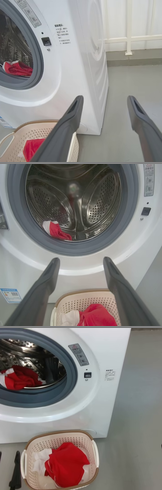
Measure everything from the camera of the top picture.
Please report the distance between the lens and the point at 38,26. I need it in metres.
In camera coordinates, the point at 38,26 has a depth of 0.32 m.
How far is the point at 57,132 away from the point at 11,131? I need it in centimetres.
Measured in 3D, the distance from the point at 57,132 to the point at 11,131 is 80 cm.
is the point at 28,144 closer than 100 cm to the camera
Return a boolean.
true
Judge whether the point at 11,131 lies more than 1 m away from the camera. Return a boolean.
false
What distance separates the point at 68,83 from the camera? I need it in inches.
Seen from the camera, the point at 68,83 lies at a depth of 15 in.
